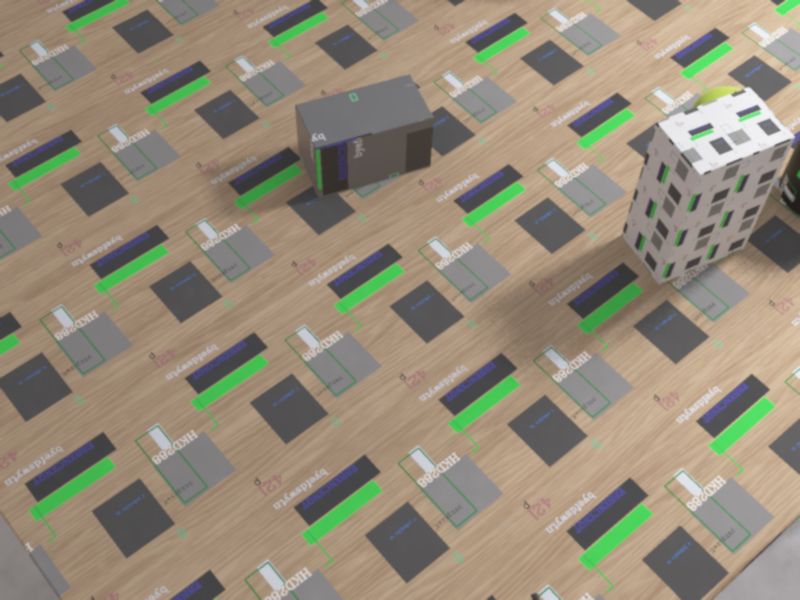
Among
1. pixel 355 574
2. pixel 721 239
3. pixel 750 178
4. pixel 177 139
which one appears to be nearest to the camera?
pixel 355 574

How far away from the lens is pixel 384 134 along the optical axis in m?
1.075

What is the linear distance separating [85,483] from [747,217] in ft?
2.091

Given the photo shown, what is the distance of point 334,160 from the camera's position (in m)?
1.077

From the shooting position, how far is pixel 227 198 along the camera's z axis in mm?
1114

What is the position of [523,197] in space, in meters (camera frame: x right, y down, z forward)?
(0.124, -0.103, 1.123)

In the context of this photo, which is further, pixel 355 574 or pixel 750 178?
pixel 750 178

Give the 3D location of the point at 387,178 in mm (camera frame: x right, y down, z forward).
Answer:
(-13, -122, 1131)

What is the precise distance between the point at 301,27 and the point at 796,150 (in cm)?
54.5

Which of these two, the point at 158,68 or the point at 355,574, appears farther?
the point at 158,68

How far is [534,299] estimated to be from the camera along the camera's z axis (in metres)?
1.054

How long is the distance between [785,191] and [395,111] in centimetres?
39.4

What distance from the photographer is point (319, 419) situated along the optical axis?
97.9cm

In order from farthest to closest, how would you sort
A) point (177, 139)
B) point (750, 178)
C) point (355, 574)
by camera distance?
1. point (177, 139)
2. point (750, 178)
3. point (355, 574)

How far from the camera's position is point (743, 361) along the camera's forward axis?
102.1 cm

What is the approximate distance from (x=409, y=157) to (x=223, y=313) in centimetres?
24.5

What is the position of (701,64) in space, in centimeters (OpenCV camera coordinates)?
(33.1, -25.9, 123.4)

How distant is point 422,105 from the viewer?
3.574 feet

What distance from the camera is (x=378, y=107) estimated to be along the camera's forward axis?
3.565 feet

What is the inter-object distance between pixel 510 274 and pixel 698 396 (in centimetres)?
20.7

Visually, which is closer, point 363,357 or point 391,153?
point 363,357

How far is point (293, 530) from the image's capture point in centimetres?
92.1

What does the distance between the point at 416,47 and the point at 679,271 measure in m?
0.393
